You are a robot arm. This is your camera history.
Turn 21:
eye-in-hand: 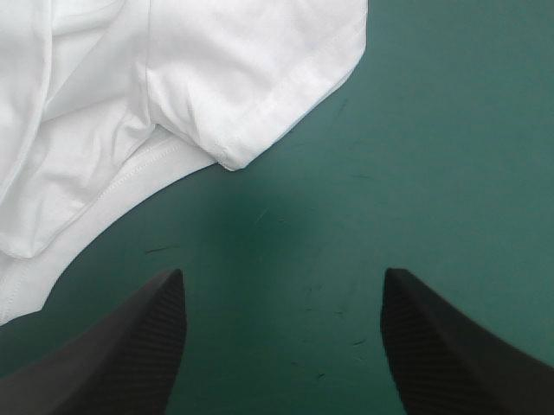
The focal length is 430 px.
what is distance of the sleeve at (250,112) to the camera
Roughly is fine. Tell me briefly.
256 millimetres from the camera.
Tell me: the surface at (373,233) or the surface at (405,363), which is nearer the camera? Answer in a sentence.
That's the surface at (405,363).
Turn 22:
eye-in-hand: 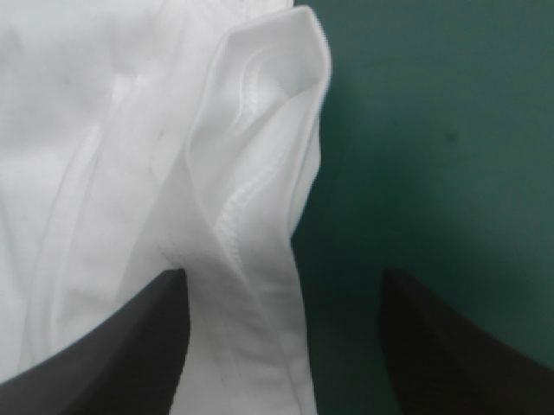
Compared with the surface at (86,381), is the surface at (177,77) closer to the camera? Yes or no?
No
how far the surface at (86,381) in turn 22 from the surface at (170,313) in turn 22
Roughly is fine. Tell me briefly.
~36 millimetres
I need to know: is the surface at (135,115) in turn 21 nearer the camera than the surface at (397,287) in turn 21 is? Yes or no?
No
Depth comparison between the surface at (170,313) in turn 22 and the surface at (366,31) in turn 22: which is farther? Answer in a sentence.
The surface at (366,31) in turn 22 is farther.
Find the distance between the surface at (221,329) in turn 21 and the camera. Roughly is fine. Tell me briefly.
Maybe 266 millimetres.
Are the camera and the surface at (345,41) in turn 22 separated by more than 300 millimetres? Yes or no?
No
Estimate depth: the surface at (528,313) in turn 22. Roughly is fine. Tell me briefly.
Somewhere near 132 millimetres.
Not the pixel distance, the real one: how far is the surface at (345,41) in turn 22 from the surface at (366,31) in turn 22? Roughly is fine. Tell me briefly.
Just about 7 millimetres.
